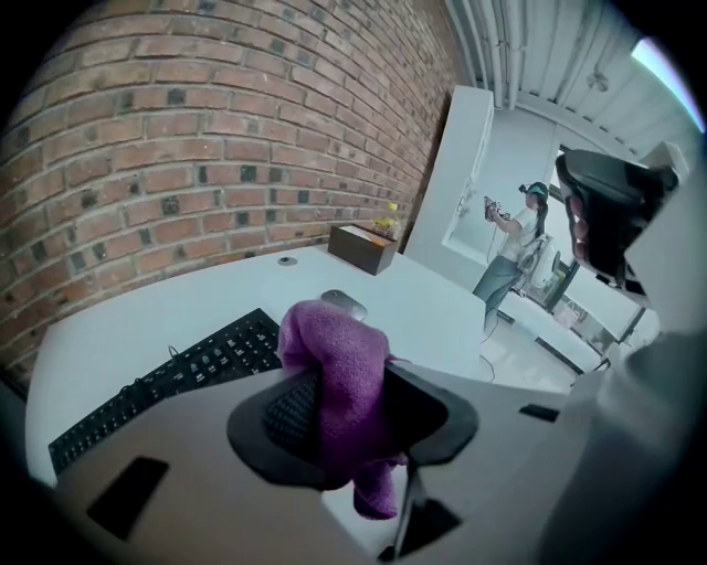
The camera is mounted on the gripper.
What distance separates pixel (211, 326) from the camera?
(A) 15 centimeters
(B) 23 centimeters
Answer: (B)
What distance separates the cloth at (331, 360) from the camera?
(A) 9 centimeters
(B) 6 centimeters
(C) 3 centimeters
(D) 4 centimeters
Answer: (A)
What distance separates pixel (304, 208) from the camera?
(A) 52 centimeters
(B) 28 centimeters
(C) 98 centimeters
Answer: (A)
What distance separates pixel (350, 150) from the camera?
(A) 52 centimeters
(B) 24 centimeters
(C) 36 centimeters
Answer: (A)
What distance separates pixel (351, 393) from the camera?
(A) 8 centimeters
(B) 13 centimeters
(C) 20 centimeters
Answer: (A)
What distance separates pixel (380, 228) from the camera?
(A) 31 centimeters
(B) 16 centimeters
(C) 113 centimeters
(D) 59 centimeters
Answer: (D)
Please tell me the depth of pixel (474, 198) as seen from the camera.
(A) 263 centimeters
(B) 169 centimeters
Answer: (B)
